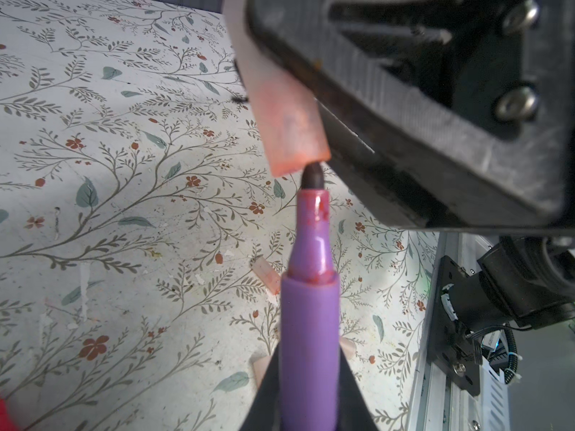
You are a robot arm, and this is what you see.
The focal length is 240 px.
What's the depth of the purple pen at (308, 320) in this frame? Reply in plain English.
The distance from the camera to the purple pen at (308, 320) is 54 mm.

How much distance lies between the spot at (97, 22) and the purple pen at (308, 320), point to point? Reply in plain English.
Measured point to point, the spot at (97, 22) and the purple pen at (308, 320) are 512 mm apart.

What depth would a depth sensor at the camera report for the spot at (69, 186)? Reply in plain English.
In this image, the depth of the spot at (69, 186) is roughly 222 mm.

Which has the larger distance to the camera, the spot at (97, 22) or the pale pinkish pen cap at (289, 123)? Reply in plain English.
Of the two, the spot at (97, 22) and the pale pinkish pen cap at (289, 123), the farther is the spot at (97, 22).

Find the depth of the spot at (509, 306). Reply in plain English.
The depth of the spot at (509, 306) is 259 mm.

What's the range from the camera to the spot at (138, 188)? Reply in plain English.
Measured from the camera, the spot at (138, 188) is 248 mm away.

